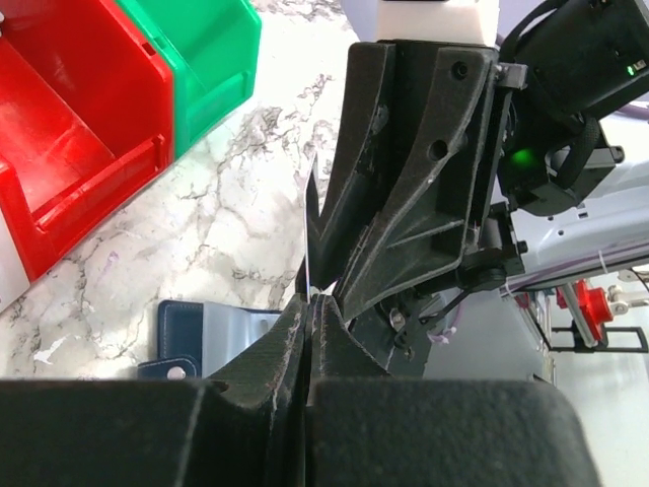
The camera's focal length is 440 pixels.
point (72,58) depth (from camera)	25.8 centimetres.
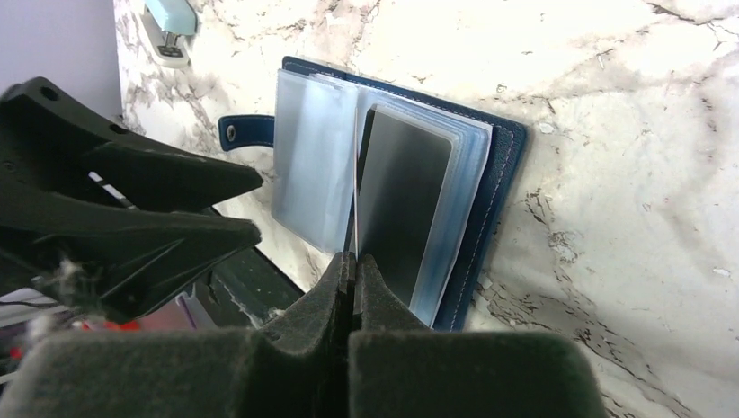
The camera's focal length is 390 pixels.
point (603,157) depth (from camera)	12.5 centimetres.
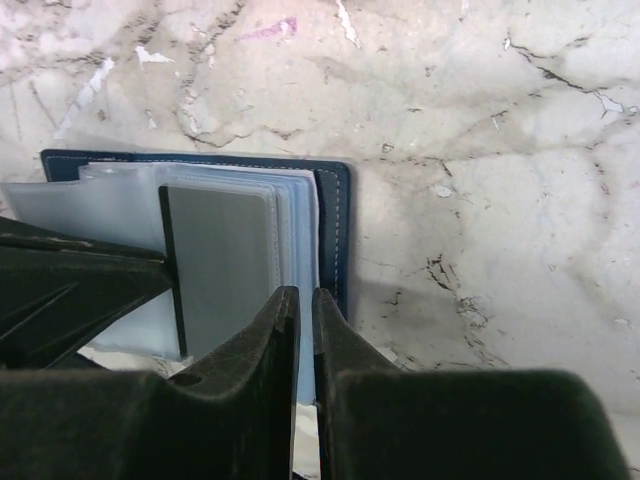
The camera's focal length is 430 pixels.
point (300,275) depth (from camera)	16.8 centimetres.
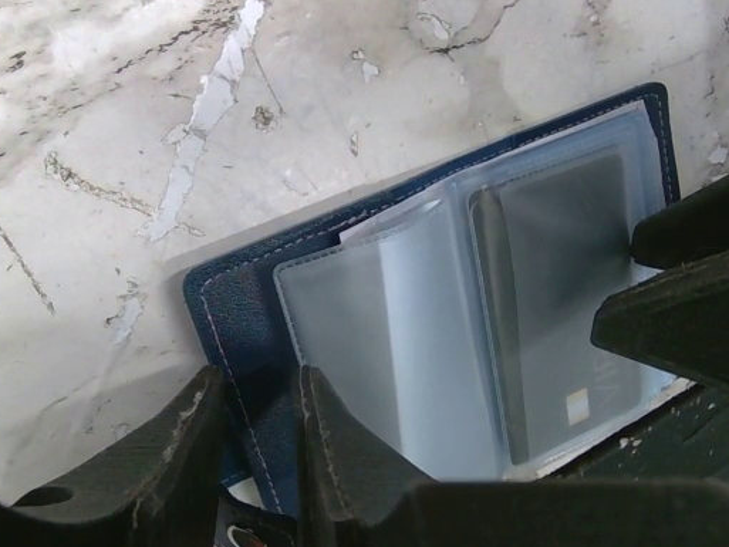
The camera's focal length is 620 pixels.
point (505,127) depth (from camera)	18.2 centimetres.
